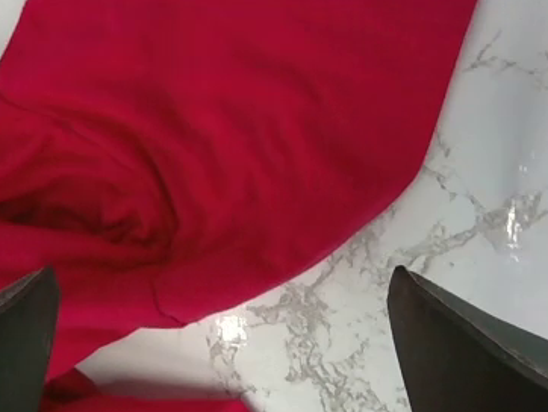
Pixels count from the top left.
estimated depth of the point at (132, 212) (centimeters)	24.4
nearer to lens (the point at (336, 315) / the point at (476, 387))	point at (476, 387)
the point at (336, 315) to the point at (93, 311) dist (centimeters)	9.6
the point at (489, 362) z-depth (centimeters)	9.5
d(the point at (489, 362), the point at (451, 62)) (centimeters)	13.4
the point at (451, 62) depth from viewpoint (centimeters)	20.5
the point at (93, 311) z distance from camera (centimeters)	21.3
